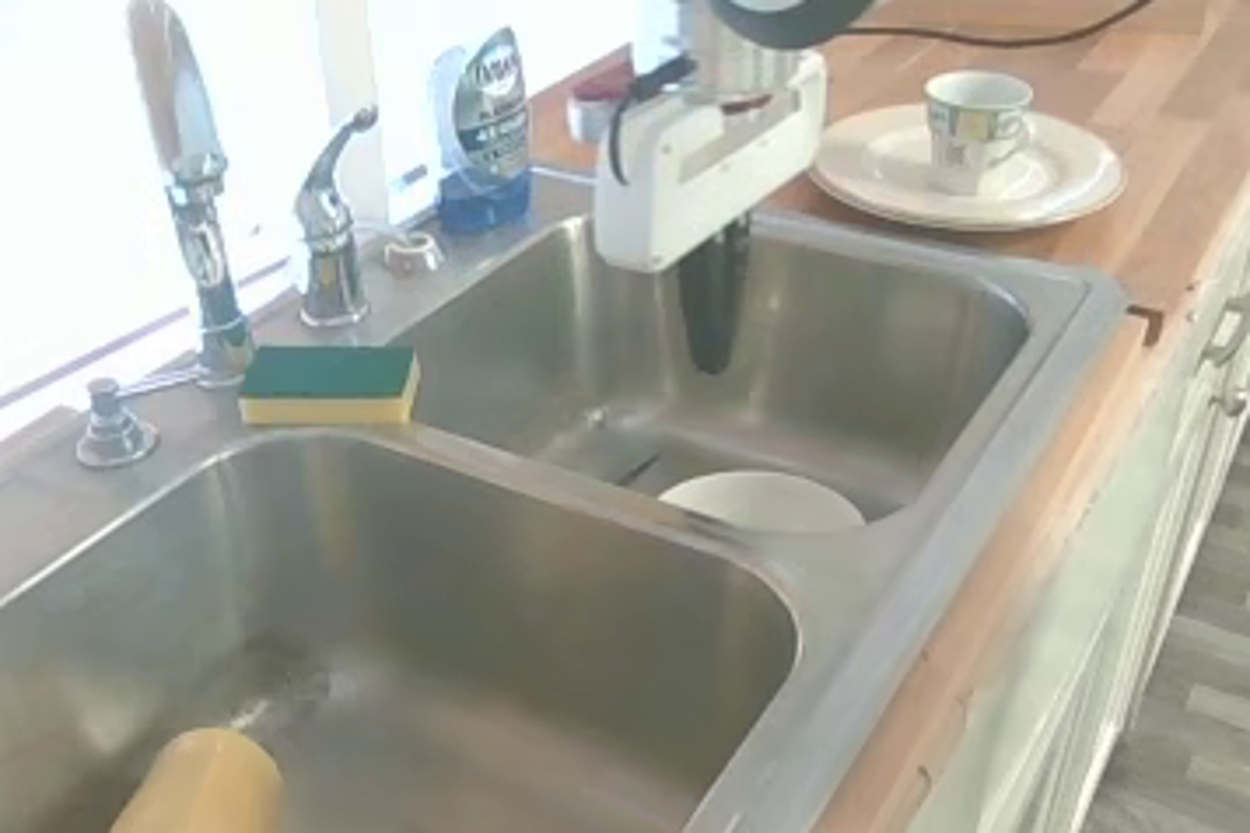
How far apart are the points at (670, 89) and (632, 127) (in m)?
0.039
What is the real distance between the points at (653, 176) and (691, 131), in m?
0.038
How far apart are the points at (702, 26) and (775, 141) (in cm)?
11.3
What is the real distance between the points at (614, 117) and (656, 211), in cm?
5.2
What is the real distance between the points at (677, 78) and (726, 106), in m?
0.036
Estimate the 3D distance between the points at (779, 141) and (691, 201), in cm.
9.9
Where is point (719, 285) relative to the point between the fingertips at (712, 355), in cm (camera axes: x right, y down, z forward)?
0.0, -3.7, -4.2
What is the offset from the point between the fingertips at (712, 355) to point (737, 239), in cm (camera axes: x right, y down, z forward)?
1.0, -6.4, -3.8
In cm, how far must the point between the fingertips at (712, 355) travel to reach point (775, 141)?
13.0
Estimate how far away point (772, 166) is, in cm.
78.4
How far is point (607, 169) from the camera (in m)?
0.689
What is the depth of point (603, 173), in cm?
69.1
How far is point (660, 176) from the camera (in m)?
0.683
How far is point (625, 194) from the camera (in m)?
0.687
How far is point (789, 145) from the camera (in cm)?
79.7
